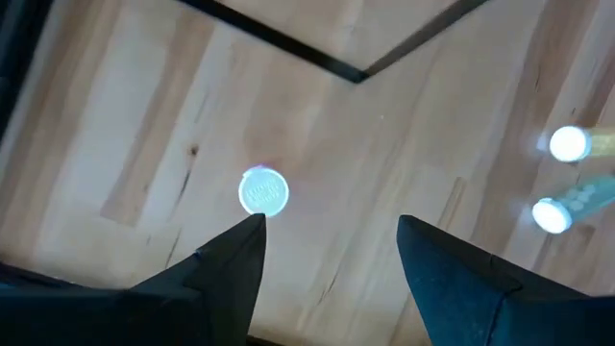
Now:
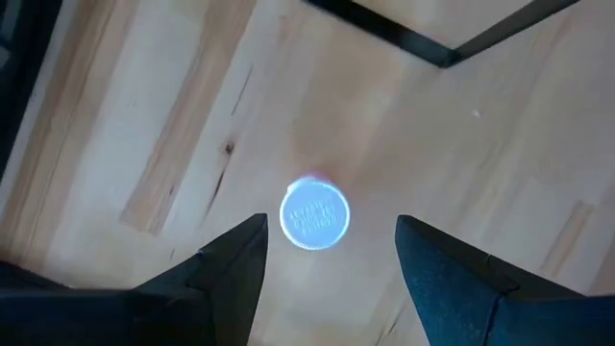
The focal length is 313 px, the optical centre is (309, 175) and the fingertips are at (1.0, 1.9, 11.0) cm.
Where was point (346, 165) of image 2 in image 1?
[287, 159]
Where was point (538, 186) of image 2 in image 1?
[429, 171]
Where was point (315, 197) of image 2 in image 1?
[263, 179]
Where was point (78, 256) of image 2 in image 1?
[62, 249]
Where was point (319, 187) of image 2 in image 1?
[266, 173]
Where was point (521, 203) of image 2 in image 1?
[417, 184]
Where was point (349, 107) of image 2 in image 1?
[288, 115]
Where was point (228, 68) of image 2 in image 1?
[190, 86]
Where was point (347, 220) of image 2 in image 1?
[286, 195]
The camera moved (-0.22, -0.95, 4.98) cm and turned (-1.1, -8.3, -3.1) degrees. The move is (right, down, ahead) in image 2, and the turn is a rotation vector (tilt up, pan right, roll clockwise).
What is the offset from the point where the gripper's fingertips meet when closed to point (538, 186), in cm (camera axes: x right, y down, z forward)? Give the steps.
Same point in image 1: (429, 171)
Lens distortion: small
Without the rotation = (429, 171) rotated by (1.1, 8.3, 3.1) degrees = (485, 173)
Shift in x = 485 - 538 = -53 px
Pixels from centre = 485 - 309 = 176 px
Depth = (focal length * move right - pixels from centre * move ahead) / shift = (313 * (-0.22) - 176 * 4.98) / (-53) = (-68.86 - 876.48) / (-53) = -945.34 / (-53) = 17.8 cm
Right of the camera: about 13.2 cm
Down from the camera: about 0.7 cm
Offset = (right, down, depth) - fingertips = (13.2, 0.7, 17.8) - (1.0, 1.9, 11.0) = (12.2, -1.2, 6.8) cm
Between the fingers? no
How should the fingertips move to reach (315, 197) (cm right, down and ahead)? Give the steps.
Same point in image 1: (263, 179)
Lens distortion: small
Without the rotation = (263, 179) rotated by (1.1, 8.3, 3.1) degrees = (309, 172)
Shift in y = 172 - 197 = -25 px
Pixels from centre = 172 - 175 = -3 px
Depth = (focal length * move down - pixels from centre * move ahead) / shift = (313 * (-0.95) - (-3) * 4.98) / (-25) = (-297.35 - (-14.94)) / (-25) = -282.41 / (-25) = 11.3 cm
Right of the camera = (x - centre x) * depth / focal length = (315 - 309) * 11.3 / 313 = 0.2 cm
Down from the camera = (y - centre y) * depth / focal length = (197 - 175) * 11.3 / 313 = 0.8 cm
Offset = (right, down, depth) - fingertips = (0.2, 0.8, 11.3) - (1.0, 1.9, 11.0) = (-0.8, -1.1, 0.3) cm
Between the fingers? maybe
